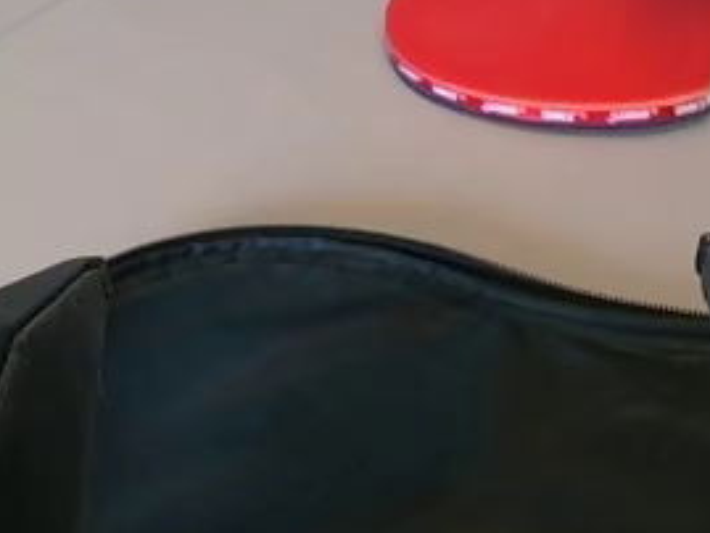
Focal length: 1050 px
- range to the spot at column 695, row 204: 388 mm.
- camera range to the spot at column 172, row 307: 369 mm.
- the spot at column 479, row 486 depth: 305 mm.
- camera depth of the spot at column 357, row 370: 341 mm.
- farther item, the spot at column 589, row 460 vs the spot at column 77, row 241: The spot at column 77, row 241.
- true distance the spot at column 172, row 307 to the spot at column 695, row 204: 195 mm.
- the spot at column 545, row 278 camera distance: 367 mm.
